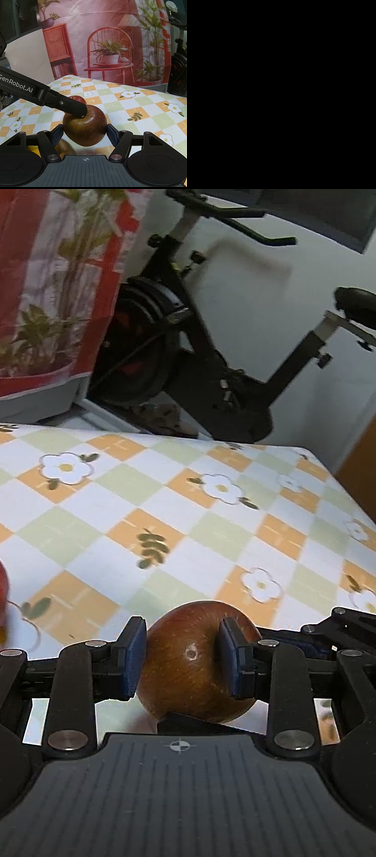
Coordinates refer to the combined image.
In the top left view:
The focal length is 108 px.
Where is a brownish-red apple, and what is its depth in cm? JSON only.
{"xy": [85, 127], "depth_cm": 12.0}
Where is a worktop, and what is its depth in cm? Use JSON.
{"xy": [140, 103], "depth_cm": 31.4}
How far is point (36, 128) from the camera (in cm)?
29.5
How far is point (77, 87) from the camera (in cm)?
50.4
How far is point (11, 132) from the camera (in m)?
0.289
